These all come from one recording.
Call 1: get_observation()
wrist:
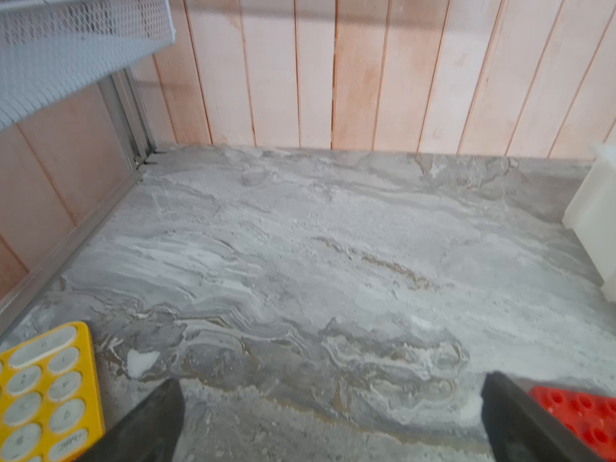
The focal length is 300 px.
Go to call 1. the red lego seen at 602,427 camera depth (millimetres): 169
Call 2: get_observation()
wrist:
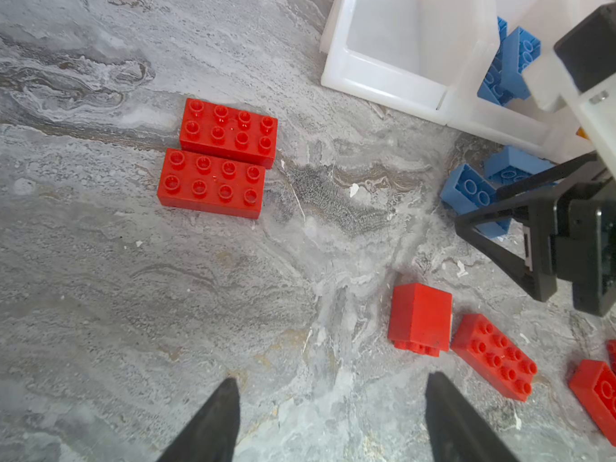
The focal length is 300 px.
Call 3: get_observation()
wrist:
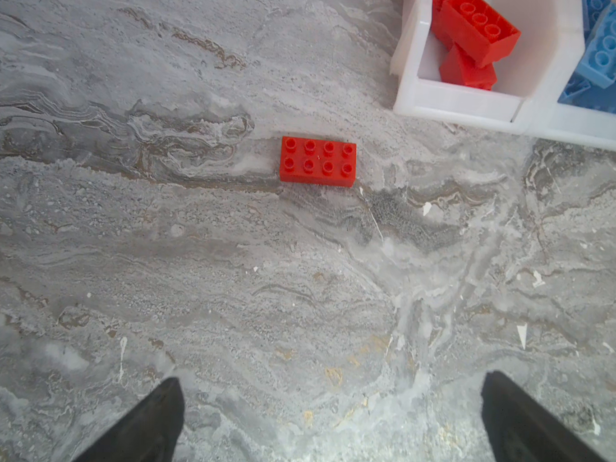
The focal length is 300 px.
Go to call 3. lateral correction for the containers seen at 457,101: right
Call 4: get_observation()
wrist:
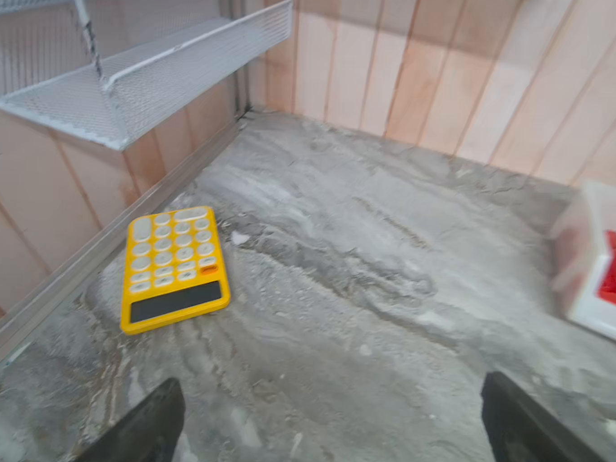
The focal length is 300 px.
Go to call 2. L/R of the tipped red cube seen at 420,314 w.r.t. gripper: right
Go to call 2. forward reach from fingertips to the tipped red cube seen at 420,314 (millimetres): 100
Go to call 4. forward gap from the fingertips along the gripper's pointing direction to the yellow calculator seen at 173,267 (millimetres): 184
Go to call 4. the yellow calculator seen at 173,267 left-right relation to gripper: left
